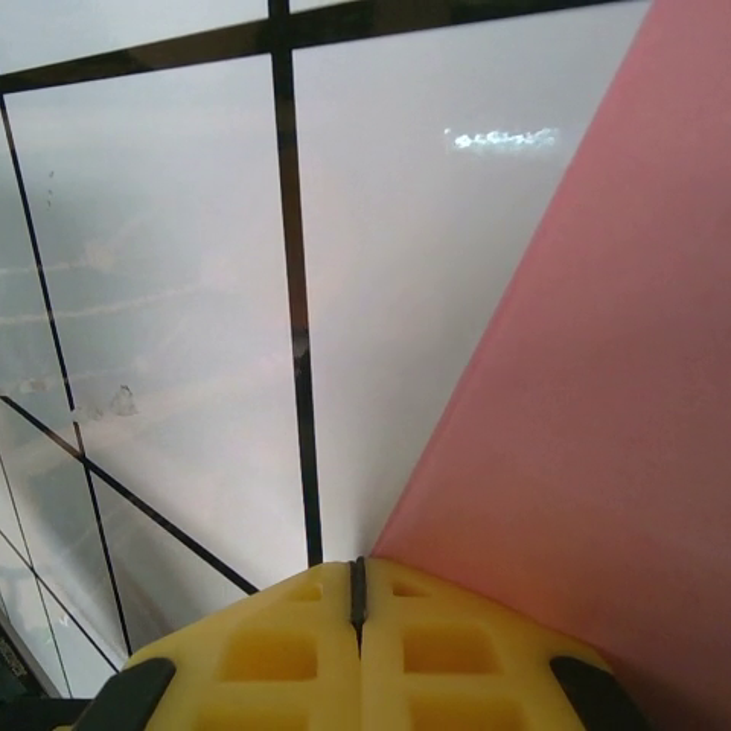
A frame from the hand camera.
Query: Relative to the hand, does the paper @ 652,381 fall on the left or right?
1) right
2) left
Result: 1) right
